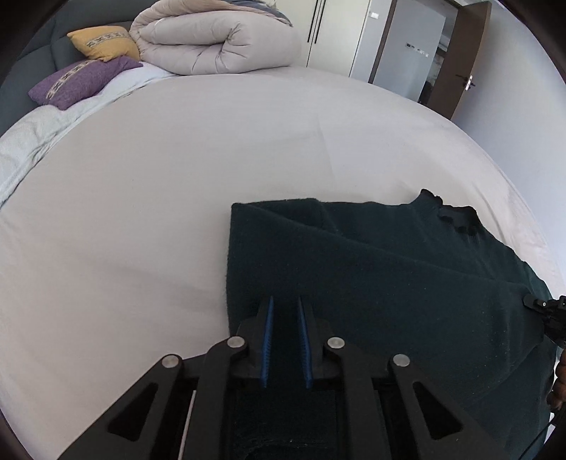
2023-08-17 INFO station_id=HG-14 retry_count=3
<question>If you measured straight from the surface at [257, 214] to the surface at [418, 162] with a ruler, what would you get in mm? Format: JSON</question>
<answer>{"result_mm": 303}</answer>
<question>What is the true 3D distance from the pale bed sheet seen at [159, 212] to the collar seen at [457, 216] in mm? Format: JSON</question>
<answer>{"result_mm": 301}</answer>
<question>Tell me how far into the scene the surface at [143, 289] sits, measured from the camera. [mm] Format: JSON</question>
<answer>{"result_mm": 117}</answer>
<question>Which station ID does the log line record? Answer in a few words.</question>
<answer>HG-14</answer>
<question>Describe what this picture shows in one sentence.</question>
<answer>A dark garment lies partly folded on a bed with a pale sheet, with gripper fingers in the foreground, cushions and a rolled-up quilt at the far side, and an open door in the background.</answer>
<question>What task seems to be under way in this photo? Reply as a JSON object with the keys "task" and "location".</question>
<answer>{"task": "folding a garment", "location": "on a bed"}</answer>
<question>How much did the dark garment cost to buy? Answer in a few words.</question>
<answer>Can't tell from the photo.</answer>
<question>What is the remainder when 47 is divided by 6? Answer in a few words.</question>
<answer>5</answer>
